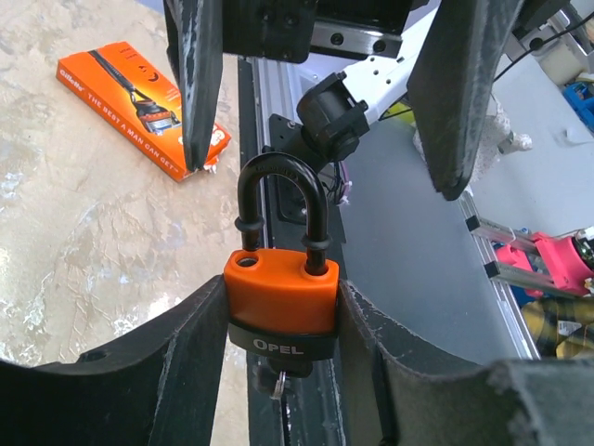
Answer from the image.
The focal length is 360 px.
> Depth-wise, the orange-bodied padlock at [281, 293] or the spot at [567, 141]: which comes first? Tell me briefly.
Looks like the orange-bodied padlock at [281, 293].
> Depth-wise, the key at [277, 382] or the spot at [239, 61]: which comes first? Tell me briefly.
Looks like the key at [277, 382].
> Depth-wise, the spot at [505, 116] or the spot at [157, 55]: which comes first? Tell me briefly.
Looks like the spot at [157, 55].
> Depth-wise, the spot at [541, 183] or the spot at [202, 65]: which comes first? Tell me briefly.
Looks like the spot at [202, 65].
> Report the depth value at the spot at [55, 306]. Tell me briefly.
About 28.8 centimetres.
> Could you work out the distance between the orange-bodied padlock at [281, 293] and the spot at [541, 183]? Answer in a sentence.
I get 260.3 centimetres.
